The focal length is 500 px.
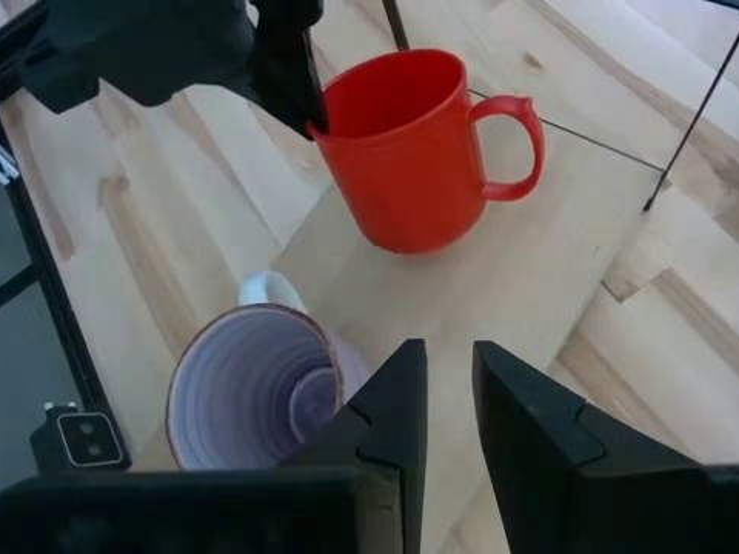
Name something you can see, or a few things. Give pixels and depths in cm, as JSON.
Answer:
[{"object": "red mug", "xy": [408, 146], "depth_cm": 23.6}]

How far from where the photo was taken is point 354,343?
0.330m

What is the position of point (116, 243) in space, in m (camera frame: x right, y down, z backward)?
(-0.229, -0.030, -0.478)

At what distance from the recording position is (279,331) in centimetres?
26.1

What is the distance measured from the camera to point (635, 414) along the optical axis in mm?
305

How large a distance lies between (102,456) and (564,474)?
1.303 feet

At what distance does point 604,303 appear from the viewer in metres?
0.331

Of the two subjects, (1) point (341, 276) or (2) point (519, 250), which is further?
(1) point (341, 276)

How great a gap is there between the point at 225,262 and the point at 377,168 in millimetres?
229

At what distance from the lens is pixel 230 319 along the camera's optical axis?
0.242m

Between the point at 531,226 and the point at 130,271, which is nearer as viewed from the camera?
the point at 531,226

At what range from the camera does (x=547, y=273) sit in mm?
305

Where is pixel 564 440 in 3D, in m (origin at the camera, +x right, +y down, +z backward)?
(0.026, 0.022, -0.064)

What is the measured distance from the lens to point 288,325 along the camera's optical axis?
24.9 cm

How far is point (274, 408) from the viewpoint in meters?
0.304

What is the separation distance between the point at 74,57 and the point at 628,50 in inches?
15.03

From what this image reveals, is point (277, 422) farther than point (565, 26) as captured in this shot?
No

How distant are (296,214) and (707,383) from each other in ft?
1.073
